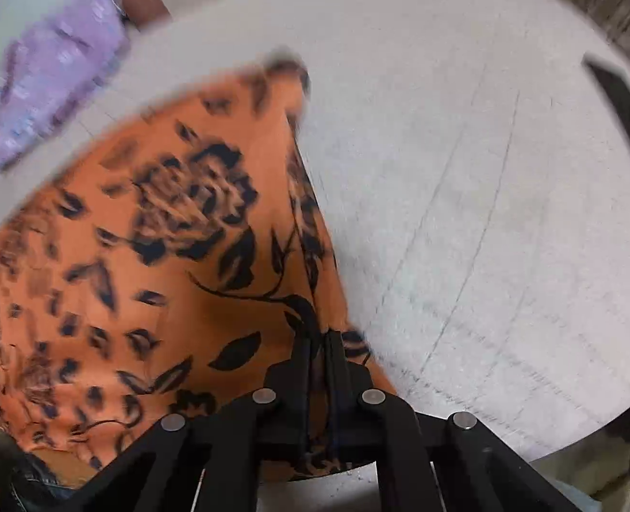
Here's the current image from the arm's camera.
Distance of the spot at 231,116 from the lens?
approx. 6.8 inches
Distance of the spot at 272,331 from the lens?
approx. 5.1 inches
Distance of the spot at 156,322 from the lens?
approx. 5.5 inches
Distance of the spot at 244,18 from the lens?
approx. 10.7 inches
